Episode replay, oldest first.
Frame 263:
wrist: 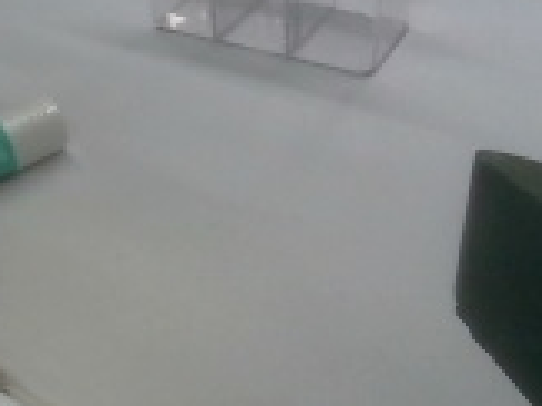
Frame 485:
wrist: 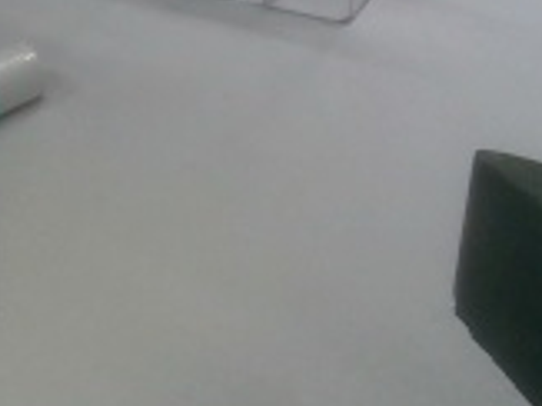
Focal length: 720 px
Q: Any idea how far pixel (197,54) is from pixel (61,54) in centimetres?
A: 7
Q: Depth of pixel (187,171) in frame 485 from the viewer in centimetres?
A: 28
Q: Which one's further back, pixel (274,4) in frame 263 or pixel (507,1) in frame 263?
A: pixel (507,1) in frame 263
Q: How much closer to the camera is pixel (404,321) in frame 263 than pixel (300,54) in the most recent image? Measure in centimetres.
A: 9
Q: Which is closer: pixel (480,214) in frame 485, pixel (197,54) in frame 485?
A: pixel (480,214) in frame 485
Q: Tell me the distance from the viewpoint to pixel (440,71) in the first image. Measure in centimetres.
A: 35
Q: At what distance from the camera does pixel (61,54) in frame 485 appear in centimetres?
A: 33
